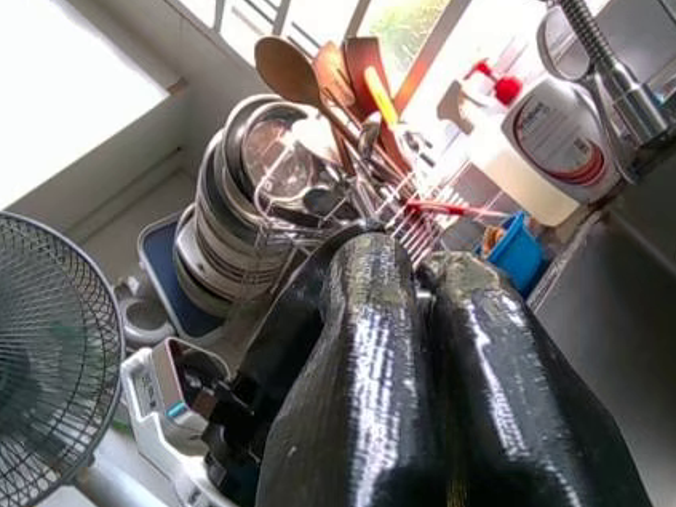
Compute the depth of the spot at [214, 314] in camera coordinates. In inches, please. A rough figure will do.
About 45in.
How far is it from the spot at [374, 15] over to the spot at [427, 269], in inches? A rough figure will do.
About 33in.
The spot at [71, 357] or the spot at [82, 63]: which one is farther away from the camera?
The spot at [82, 63].
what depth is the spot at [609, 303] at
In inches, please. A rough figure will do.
About 23in.
